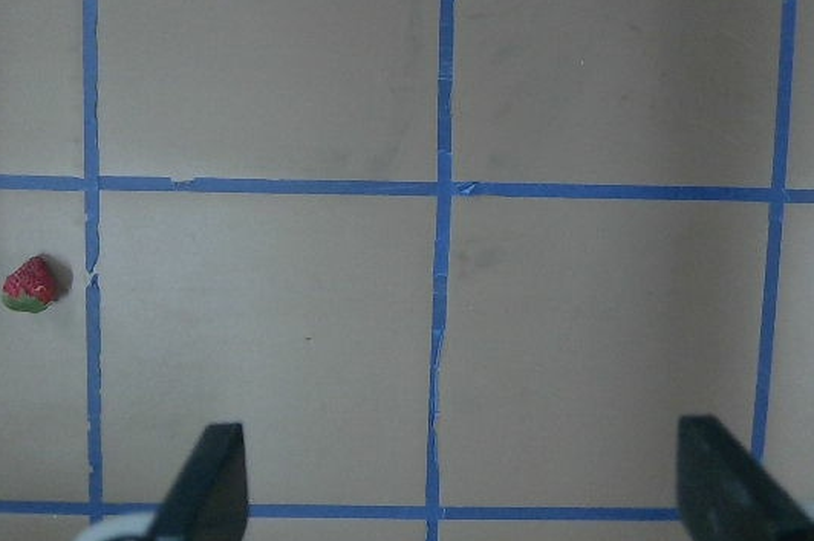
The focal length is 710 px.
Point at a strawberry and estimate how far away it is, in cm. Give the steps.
Pixel: (28, 286)
Opposite edges: (8, 308), (49, 272)
Size in the image = √((49 - 8)² + (308 - 272)²) = 55 px
True size ≈ 3.4 cm
Distance from the camera = focal length · true size / size in the image = 710 · 3.4 / 55 = 43.9 cm
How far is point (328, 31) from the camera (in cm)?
48.6
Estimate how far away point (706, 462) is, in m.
0.131
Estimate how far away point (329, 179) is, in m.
0.494
